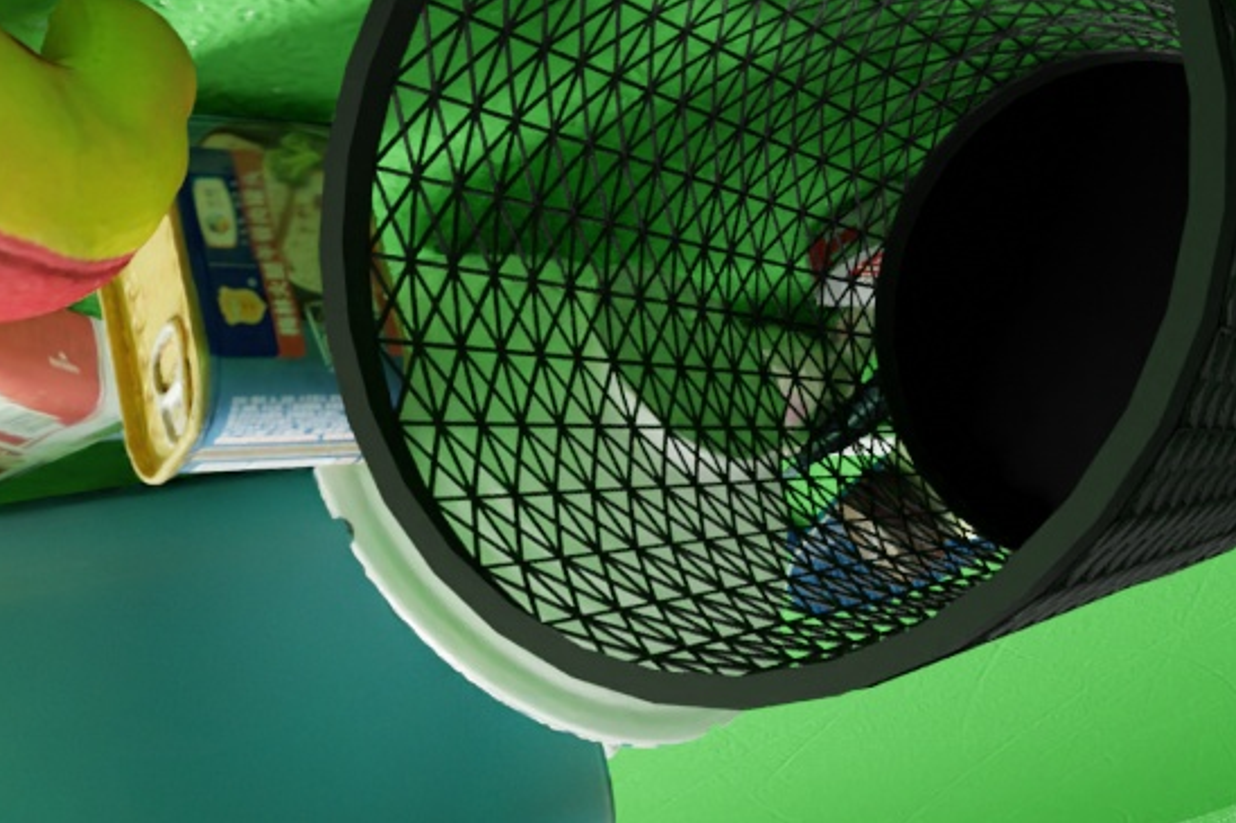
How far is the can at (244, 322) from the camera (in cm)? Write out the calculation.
Endpoints: (228, 119), (228, 472)
True span ≈ 9.3 cm
Apparent span = 472 - 119 = 353 px
Focal length ≈ 2070 px
Distance = focal length * true span / apparent span = 2070 * 9.3 / 353 = 54.5 cm
